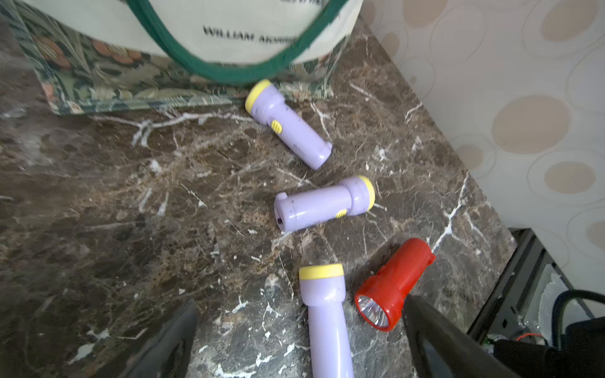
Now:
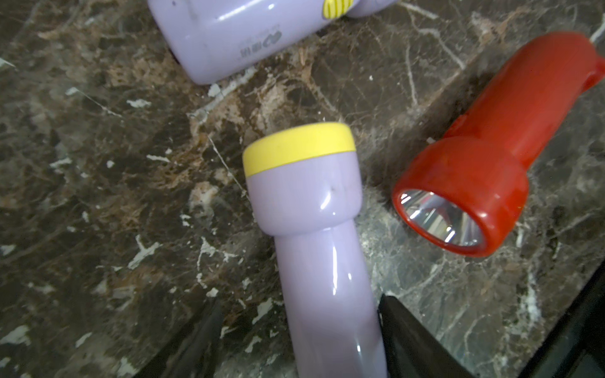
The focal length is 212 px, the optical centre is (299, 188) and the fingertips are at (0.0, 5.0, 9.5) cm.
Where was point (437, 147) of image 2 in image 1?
[373, 278]
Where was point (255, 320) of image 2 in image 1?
[285, 354]
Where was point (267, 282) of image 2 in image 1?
[293, 333]
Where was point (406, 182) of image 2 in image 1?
[360, 292]
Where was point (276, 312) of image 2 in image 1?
[296, 351]
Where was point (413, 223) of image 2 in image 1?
[362, 312]
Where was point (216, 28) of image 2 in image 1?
[300, 216]
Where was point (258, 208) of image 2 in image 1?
[304, 293]
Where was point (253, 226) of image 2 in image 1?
[291, 301]
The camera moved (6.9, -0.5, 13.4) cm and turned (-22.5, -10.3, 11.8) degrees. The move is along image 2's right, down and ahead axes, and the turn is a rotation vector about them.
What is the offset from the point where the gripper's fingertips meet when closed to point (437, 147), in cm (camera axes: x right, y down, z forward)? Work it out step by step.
Match in image 1: (373, 278)
Lens distortion: small, but non-square pixels can throw off triangulation
Estimated depth ≈ 9.5 cm
Right of the camera = (x − centre x) × depth ÷ focal length = (437 − 299) × 9.5 ÷ 212 = 6.2 cm
Down from the camera = (y − centre y) × depth ÷ focal length = (147 − 188) × 9.5 ÷ 212 = -1.8 cm
Offset = (right, down, depth) − fingertips = (6.2, -1.8, 9.5) − (0.0, 5.0, 9.5) = (6.2, -6.8, 0.0) cm
Between the fingers? no
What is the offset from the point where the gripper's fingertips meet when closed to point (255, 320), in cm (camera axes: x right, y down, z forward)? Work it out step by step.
Match in image 1: (285, 354)
Lens distortion: small
Without the rotation = (285, 354) rotated by (22.5, 10.3, -11.8) degrees = (343, 245)
Disparity in x = 343 − 255 = 88 px
Pixels from centre = 343 − 299 = 44 px
Depth = (focal length × move right − pixels from centre × move ahead) ÷ disparity = (212 × 6.9 − 44 × 13.4) ÷ 88 = (1462.8 − 589.6) ÷ 88 = 873.2 ÷ 88 = 9.9 cm
Right of the camera ≈ -2.1 cm
Down from the camera ≈ 5.7 cm
Offset = (right, down, depth) − fingertips = (-2.1, 5.7, 9.9) − (0.0, 5.0, 9.5) = (-2.1, 0.7, 0.4) cm
Between the fingers? maybe
